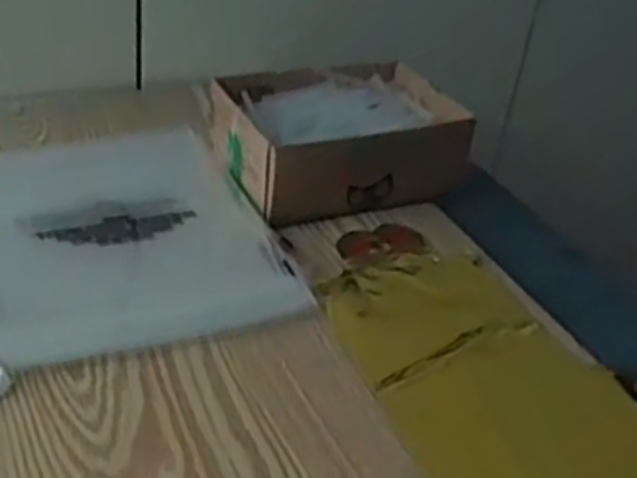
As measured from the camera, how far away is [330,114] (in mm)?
726

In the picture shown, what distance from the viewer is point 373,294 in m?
0.63

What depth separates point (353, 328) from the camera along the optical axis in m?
0.61

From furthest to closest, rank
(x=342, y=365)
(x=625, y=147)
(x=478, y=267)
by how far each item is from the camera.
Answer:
(x=625, y=147) → (x=478, y=267) → (x=342, y=365)

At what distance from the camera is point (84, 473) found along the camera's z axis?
478 mm

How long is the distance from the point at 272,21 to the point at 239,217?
585mm

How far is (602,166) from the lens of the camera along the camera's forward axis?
4.856 feet

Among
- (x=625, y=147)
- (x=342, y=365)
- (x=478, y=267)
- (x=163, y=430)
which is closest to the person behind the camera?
(x=163, y=430)

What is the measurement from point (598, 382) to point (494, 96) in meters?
0.59

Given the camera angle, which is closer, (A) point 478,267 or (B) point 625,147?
(A) point 478,267

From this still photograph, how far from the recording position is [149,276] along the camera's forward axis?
2.007ft

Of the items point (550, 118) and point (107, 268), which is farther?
point (550, 118)

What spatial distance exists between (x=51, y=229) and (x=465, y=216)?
0.40 m

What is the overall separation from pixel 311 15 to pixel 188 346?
71.4cm

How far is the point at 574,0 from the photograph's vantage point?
1.29 meters

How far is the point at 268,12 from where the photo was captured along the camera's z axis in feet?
3.90

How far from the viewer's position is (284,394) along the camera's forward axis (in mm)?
545

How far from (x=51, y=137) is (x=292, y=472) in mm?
421

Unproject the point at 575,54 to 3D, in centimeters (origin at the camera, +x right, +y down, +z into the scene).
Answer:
(37.8, -27.1, 132.4)

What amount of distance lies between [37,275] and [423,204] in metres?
0.32

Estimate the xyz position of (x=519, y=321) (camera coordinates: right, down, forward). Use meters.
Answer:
(0.140, 0.057, 0.627)

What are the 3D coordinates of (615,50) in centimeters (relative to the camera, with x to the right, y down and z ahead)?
(42.6, -27.1, 129.5)

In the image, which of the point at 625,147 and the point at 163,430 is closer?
the point at 163,430
